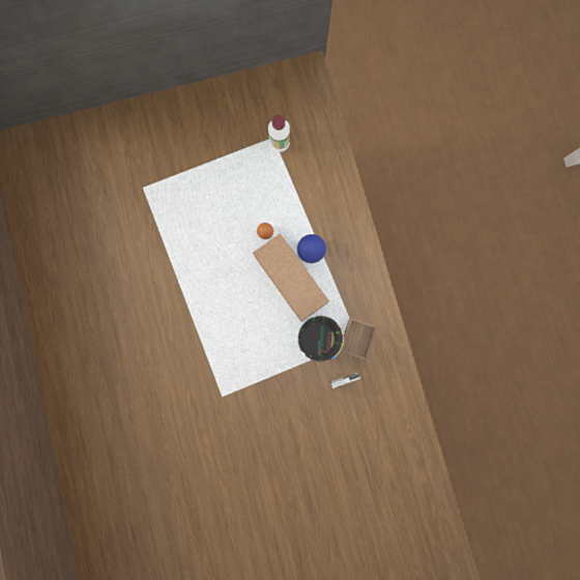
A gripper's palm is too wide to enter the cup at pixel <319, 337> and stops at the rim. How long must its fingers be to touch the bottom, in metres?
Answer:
about 0.075m
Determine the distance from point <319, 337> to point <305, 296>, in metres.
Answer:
about 0.105m
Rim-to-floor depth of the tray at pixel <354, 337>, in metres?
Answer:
about 0.011m
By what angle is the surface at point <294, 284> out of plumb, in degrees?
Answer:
about 90°
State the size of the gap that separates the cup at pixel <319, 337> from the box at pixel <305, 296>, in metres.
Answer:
about 0.007m
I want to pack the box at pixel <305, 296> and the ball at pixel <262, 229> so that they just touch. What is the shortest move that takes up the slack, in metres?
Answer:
about 0.012m
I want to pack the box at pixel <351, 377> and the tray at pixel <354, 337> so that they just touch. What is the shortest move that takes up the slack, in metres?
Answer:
about 0.033m
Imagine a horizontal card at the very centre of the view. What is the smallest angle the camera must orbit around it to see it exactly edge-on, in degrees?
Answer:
about 83°
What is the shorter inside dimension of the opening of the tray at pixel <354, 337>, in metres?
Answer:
about 0.053m
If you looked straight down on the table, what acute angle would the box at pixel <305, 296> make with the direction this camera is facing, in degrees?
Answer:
about 37°
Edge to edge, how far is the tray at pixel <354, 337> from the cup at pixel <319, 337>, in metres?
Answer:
about 0.014m
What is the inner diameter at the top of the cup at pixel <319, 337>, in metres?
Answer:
about 0.094m
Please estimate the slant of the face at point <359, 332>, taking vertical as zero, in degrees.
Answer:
about 90°
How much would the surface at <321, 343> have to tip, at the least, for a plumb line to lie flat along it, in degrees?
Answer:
about 90°
